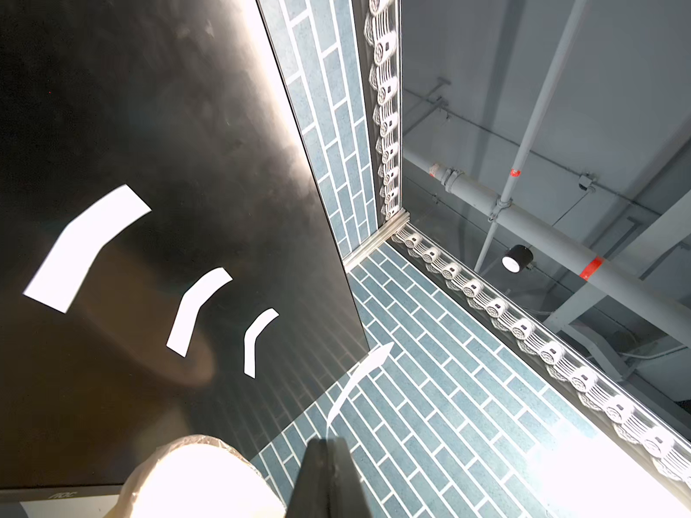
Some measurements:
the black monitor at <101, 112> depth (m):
0.137
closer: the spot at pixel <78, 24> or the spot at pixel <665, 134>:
spot at pixel <78, 24>
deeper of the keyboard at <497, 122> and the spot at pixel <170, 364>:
not found
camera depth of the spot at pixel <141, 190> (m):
0.165
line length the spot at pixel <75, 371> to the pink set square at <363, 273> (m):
no pink set square in this image
